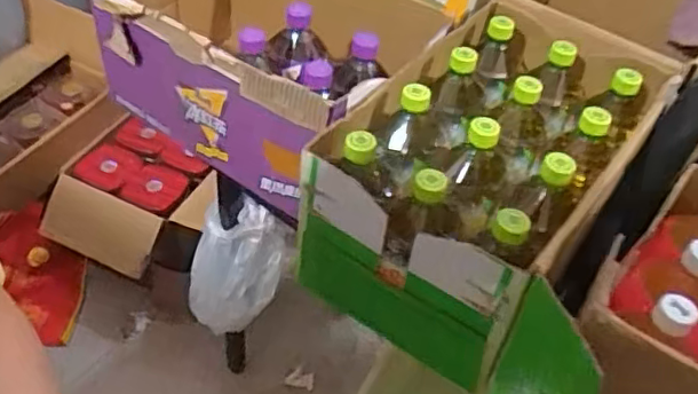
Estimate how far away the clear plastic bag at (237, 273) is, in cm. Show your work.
Opposite edges: (251, 198), (215, 334)
Physical size ≈ 25.2 cm
Size in the image = sqrt((251 - 215)^2 + (334 - 198)^2) = 141 px
Focal length ≈ 670 px
Depth = focal length * physical size / size in the image = 670 * 25.2 / 141 = 119.7 cm
